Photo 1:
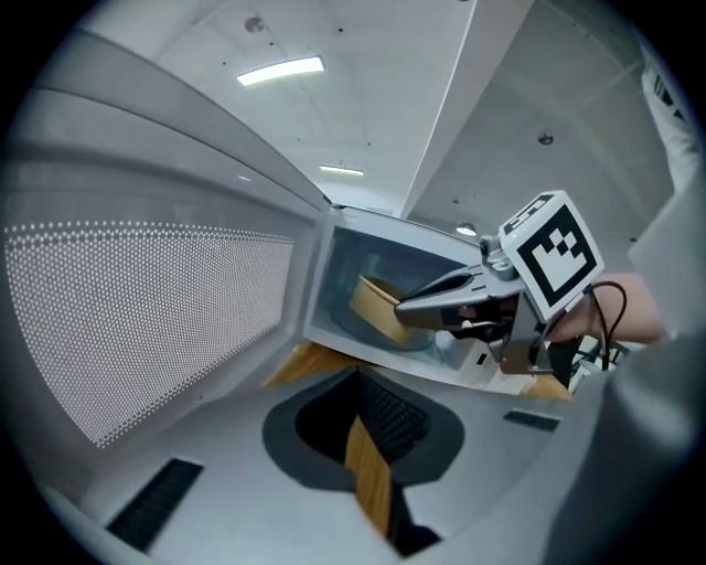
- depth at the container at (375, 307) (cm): 20.5
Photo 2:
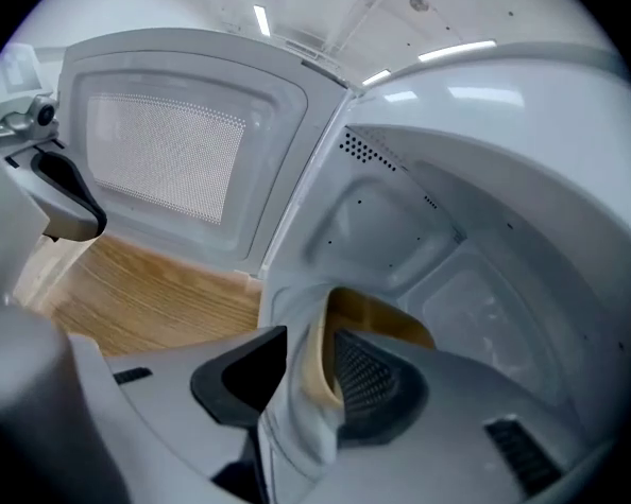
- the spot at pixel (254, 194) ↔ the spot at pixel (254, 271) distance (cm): 10.8
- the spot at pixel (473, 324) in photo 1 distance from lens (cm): 12.8
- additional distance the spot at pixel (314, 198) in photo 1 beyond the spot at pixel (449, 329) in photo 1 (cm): 3.3
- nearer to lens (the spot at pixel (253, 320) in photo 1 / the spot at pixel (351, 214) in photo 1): spot at pixel (253, 320) in photo 1
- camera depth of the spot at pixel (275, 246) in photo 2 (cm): 18.2
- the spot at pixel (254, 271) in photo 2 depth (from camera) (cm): 21.1
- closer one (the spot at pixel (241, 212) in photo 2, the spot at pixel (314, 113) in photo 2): spot at pixel (314, 113) in photo 2
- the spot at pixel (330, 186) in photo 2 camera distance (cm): 13.8
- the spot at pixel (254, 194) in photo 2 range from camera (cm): 14.6
